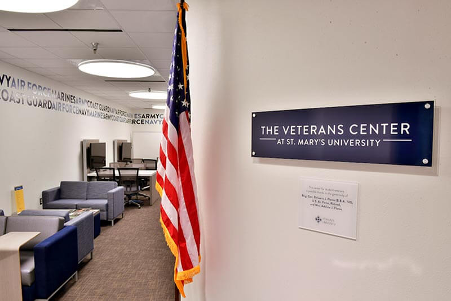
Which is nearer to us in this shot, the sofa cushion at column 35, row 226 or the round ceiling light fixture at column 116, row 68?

The sofa cushion is closest.

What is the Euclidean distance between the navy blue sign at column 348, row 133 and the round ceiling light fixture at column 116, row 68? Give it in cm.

Straight line: 335.7 cm.

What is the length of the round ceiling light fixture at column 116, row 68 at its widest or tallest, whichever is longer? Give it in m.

Maybe 0.932 m.

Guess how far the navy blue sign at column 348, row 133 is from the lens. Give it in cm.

Approximately 154.4 cm.

